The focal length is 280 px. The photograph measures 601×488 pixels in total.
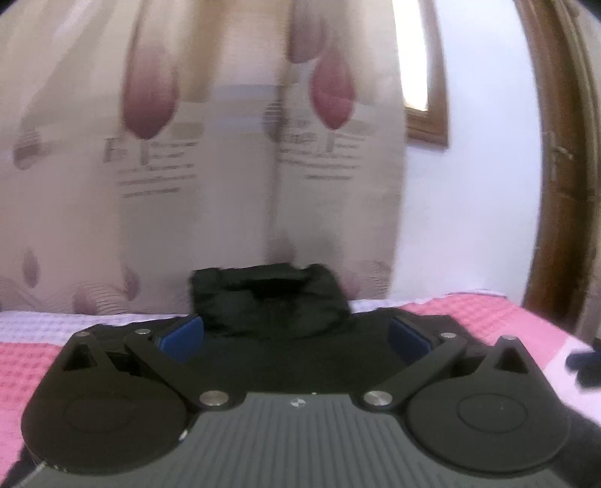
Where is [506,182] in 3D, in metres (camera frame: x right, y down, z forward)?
(0.529, -0.168, 0.541)

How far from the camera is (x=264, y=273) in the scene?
399mm

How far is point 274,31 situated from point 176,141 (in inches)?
8.49

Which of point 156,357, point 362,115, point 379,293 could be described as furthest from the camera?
point 379,293

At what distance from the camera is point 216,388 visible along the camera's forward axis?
63 millimetres

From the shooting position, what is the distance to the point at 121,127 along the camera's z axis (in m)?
0.284

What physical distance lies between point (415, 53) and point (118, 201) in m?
0.601

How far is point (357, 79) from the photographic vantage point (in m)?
0.370

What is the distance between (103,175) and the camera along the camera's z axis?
349 mm

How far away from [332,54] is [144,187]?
1.088 ft

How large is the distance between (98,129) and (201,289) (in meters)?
0.308

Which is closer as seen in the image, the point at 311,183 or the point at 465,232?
the point at 311,183

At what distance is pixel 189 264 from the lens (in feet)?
1.308

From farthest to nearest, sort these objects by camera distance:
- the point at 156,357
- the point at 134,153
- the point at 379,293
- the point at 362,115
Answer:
the point at 379,293
the point at 362,115
the point at 134,153
the point at 156,357

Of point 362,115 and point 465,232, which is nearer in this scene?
point 362,115

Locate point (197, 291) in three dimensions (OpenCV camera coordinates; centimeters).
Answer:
(-13.9, 6.0, 37.2)

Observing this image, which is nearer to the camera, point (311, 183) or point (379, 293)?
point (311, 183)

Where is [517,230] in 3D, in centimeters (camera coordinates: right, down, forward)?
(60.6, -5.0, 58.3)

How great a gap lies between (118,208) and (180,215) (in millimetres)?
96

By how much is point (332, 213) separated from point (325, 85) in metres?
0.197

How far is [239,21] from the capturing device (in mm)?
302

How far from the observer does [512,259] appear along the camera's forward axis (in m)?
0.600

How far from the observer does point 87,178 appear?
0.343 metres
